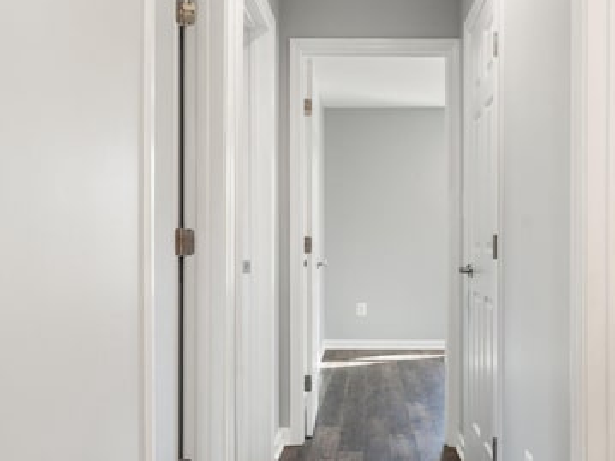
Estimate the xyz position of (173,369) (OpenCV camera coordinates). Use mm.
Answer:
(-425, 447, 2557)

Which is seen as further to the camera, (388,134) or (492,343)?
(388,134)

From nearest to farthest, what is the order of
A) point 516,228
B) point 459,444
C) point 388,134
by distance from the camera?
point 516,228 < point 459,444 < point 388,134

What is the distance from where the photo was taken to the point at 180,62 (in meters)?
2.61

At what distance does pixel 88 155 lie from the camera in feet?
4.41

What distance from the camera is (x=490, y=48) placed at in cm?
325

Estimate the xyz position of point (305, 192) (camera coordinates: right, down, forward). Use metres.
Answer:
(0.00, -0.21, 4.25)

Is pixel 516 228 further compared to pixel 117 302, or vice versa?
pixel 516 228

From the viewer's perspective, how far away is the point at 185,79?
2.60m

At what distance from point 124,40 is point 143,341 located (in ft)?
1.97

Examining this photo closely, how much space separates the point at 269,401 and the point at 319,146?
3588 millimetres

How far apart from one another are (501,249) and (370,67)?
336 cm

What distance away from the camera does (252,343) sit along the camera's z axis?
3681 millimetres

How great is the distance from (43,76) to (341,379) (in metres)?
5.04

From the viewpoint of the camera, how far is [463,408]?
392 cm

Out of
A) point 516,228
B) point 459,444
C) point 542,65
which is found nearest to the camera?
point 542,65

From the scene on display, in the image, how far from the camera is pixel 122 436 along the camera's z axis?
153cm

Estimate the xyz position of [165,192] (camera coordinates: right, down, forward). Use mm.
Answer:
(-449, -120, 2551)

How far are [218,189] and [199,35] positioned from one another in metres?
0.51

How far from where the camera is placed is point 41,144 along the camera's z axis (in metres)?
1.17

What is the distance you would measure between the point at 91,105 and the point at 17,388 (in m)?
0.50

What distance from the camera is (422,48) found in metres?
4.15
